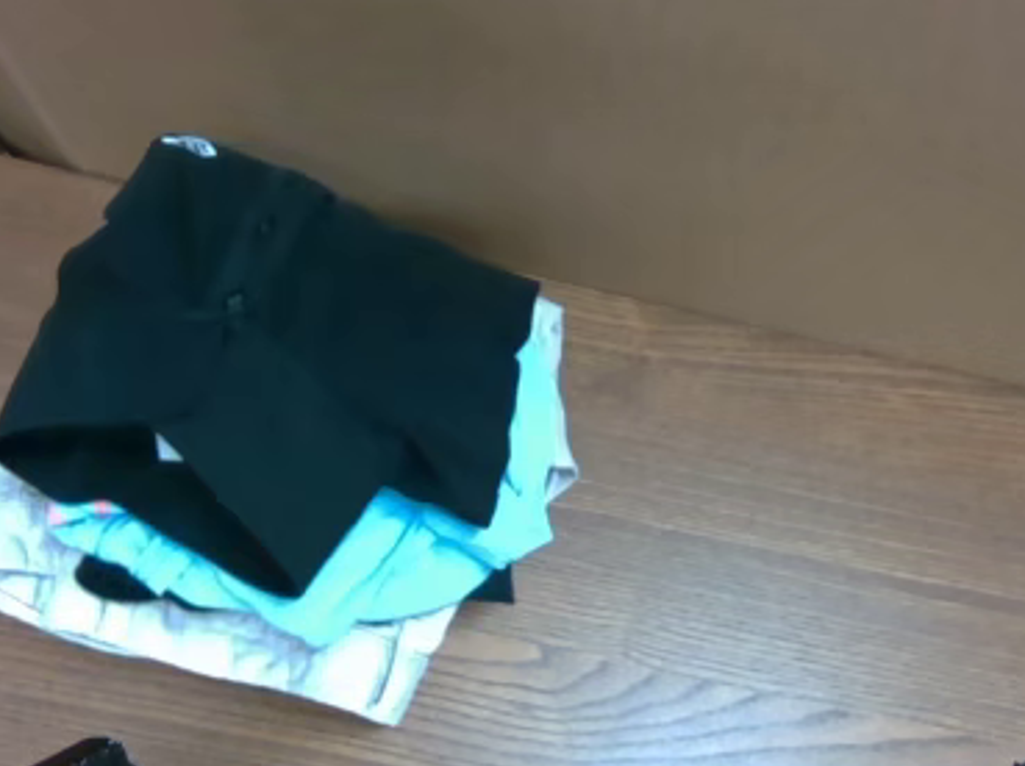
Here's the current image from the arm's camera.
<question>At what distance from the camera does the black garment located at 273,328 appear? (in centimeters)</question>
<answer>About 38.2 cm.</answer>
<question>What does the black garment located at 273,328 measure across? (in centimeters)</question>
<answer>roughly 20.6 cm</answer>
